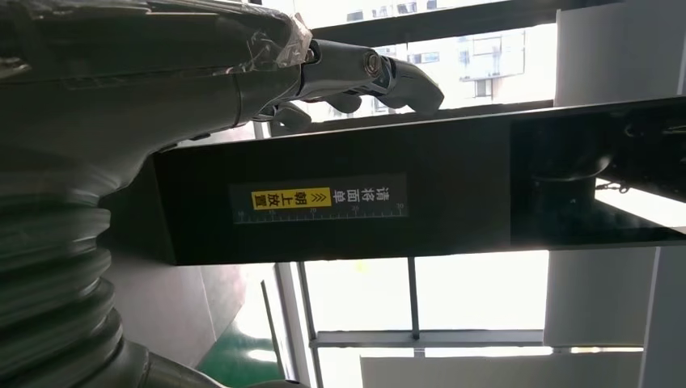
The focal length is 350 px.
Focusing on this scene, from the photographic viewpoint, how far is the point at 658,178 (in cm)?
36.4

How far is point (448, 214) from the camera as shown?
0.41 metres

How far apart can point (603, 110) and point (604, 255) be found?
8.362 ft

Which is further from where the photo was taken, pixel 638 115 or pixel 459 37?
pixel 459 37

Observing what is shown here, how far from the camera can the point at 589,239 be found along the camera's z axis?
38.5cm

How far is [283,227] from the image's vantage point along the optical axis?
1.482 ft

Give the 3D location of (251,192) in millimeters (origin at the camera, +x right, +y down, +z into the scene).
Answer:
(-118, -3, 449)

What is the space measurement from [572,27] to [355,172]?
2.53 metres

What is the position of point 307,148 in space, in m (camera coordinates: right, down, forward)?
(-0.043, -0.056, 0.417)

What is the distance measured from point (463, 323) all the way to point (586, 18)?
2302 mm

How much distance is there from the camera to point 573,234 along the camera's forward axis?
387 mm

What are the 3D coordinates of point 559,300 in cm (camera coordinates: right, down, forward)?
(155.5, 75.7, 250.1)

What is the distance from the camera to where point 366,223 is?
1.396 ft

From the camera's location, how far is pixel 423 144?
1.281 ft

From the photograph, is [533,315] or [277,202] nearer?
[277,202]

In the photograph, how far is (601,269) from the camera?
7.816 feet

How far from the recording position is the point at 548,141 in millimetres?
373

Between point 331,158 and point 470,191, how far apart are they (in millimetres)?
164

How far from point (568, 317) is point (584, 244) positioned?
2.66 m

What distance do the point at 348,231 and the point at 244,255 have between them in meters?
0.15

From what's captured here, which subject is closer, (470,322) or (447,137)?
(447,137)
